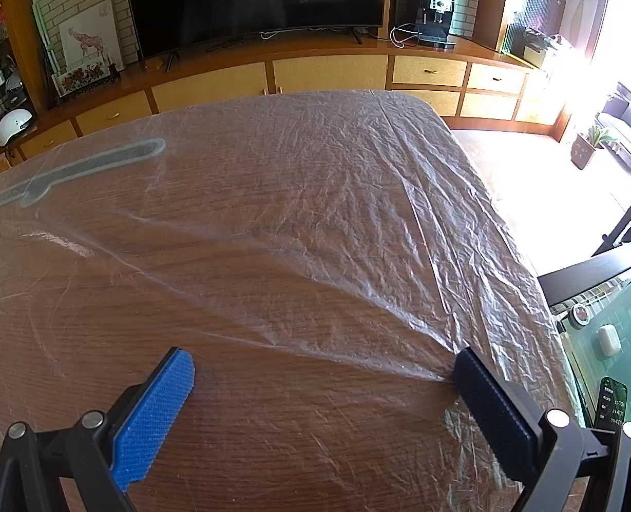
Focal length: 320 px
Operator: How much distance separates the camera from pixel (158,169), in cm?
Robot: approx. 19 centimetres
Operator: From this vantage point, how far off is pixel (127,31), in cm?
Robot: approx. 124 centimetres
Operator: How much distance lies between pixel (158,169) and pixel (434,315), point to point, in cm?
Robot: approx. 19 centimetres
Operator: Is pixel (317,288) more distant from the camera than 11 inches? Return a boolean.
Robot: false
